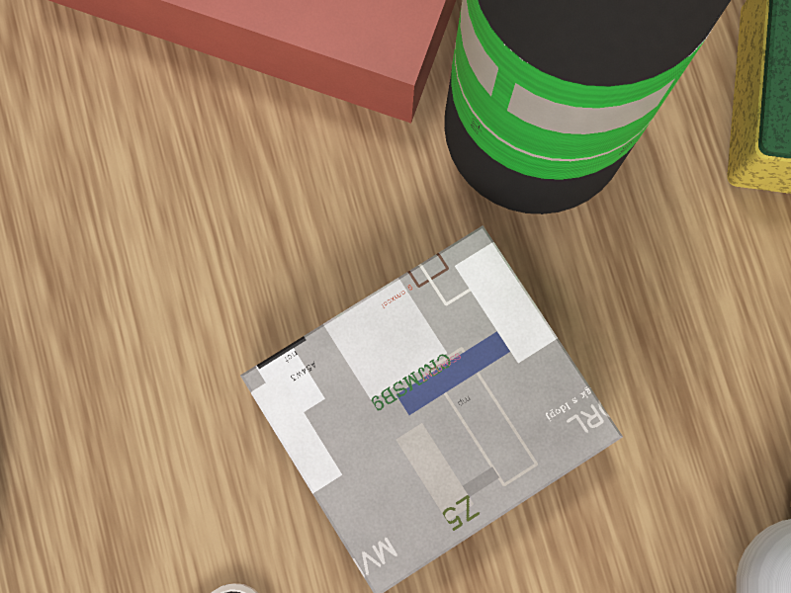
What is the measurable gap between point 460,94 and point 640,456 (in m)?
0.12

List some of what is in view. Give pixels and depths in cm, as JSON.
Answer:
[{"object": "box", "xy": [430, 409], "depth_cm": 35.1}]

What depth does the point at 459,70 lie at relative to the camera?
1.091 ft

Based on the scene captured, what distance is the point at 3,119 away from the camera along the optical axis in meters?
0.40

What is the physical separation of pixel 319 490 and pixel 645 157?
15.1 cm

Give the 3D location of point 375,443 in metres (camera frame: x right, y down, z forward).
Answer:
(-0.006, 0.042, 0.349)

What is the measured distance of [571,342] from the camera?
384mm

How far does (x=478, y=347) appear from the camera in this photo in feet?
1.16

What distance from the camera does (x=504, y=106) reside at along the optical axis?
1.023ft

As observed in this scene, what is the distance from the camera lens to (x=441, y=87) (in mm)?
399

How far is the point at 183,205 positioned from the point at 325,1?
7.9 centimetres

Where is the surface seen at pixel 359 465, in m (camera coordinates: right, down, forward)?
(-0.010, 0.048, 0.348)

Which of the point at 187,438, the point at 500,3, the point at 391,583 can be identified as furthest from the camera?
the point at 187,438

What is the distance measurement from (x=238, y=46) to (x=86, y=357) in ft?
0.35

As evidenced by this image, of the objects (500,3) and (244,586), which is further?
(244,586)

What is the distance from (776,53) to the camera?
36.1 centimetres

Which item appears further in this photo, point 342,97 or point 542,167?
point 342,97

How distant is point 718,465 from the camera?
14.87 inches
